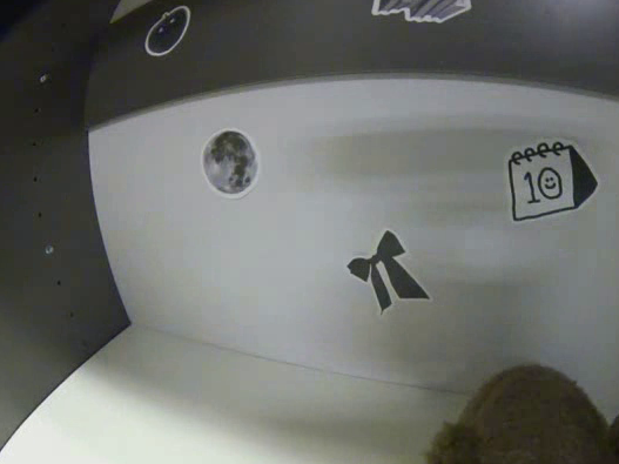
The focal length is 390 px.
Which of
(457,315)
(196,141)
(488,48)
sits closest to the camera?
(488,48)

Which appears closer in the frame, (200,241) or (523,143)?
(523,143)

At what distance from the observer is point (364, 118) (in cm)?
17.3

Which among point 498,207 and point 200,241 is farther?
point 200,241

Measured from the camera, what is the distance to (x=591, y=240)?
13.8cm

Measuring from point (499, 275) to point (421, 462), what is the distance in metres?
0.12

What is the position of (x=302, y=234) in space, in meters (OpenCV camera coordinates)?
(-0.004, 0.001, 0.209)

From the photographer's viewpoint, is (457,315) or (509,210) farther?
(457,315)

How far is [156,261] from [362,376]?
184mm

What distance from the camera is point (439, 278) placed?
0.593 feet

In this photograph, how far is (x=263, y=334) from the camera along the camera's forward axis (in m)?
0.25

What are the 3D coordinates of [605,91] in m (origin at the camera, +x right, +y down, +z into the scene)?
(0.117, -0.081, 0.116)

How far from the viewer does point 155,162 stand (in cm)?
24.4

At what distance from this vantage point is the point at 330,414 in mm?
204

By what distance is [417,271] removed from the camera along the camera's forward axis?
0.607ft

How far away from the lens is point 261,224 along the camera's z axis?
0.22 m

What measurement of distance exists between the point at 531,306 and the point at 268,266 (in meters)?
0.15

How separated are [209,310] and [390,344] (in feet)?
0.46

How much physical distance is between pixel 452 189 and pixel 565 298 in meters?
0.09

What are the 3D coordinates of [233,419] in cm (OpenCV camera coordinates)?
(-5.9, 12.7, 21.0)

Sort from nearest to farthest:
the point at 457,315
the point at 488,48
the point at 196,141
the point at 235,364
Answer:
the point at 488,48 → the point at 457,315 → the point at 196,141 → the point at 235,364

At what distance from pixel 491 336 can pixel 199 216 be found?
7.81 inches

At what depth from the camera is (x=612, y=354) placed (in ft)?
0.47
